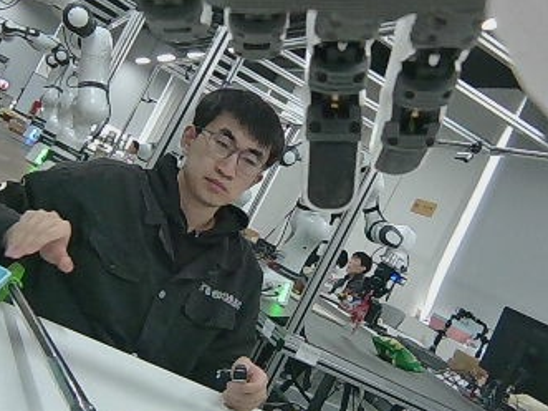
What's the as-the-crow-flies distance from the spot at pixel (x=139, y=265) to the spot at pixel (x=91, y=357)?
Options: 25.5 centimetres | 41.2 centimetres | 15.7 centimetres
41.2 centimetres
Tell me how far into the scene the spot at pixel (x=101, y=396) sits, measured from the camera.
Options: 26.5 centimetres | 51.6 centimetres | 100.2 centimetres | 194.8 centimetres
100.2 centimetres
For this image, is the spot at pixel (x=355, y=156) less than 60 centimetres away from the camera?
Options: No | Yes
Yes
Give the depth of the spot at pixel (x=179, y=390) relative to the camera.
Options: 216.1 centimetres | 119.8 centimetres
119.8 centimetres
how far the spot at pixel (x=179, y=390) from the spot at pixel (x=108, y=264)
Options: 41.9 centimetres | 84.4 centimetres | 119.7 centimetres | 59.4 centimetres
41.9 centimetres
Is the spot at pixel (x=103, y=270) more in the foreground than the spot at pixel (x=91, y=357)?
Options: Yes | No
No
